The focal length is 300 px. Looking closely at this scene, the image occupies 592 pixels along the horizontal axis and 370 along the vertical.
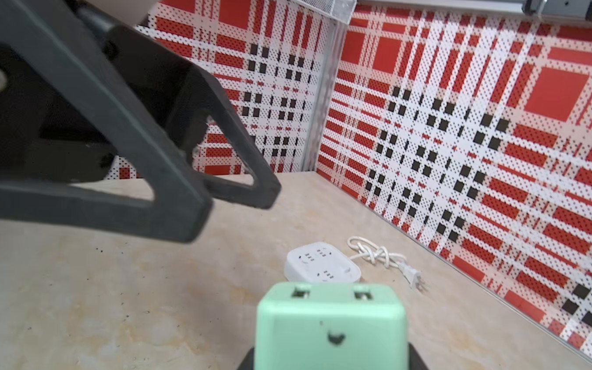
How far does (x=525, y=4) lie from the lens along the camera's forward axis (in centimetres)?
43.8

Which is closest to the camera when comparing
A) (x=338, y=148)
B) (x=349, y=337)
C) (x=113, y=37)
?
(x=349, y=337)

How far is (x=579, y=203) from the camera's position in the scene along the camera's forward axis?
1.465 ft

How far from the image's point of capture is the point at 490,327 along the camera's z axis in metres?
0.427

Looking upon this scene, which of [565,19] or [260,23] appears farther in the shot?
[260,23]

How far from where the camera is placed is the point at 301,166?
37.40 inches

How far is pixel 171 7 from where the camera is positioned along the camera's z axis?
0.596 metres

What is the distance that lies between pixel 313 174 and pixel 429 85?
0.381 metres

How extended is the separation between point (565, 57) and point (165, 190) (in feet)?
2.064

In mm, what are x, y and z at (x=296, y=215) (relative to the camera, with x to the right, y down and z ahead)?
(5, 62, 620)

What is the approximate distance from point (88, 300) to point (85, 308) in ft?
0.035

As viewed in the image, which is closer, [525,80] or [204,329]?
[204,329]

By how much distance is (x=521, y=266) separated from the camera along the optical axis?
1.721ft

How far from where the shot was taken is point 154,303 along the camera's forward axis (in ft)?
1.171

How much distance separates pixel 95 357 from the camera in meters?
0.289

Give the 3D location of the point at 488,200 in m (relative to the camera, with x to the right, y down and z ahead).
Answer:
(0.393, 0.030, 0.561)

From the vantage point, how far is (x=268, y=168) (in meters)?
0.161

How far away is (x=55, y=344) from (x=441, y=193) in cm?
66.7

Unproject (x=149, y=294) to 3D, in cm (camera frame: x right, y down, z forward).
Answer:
(-17.4, 12.4, 36.8)

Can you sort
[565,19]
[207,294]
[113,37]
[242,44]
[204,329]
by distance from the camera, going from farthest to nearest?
[242,44] → [565,19] → [207,294] → [204,329] → [113,37]

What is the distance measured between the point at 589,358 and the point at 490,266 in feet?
0.645

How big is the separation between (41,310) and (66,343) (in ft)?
0.178

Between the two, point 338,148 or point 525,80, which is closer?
point 525,80
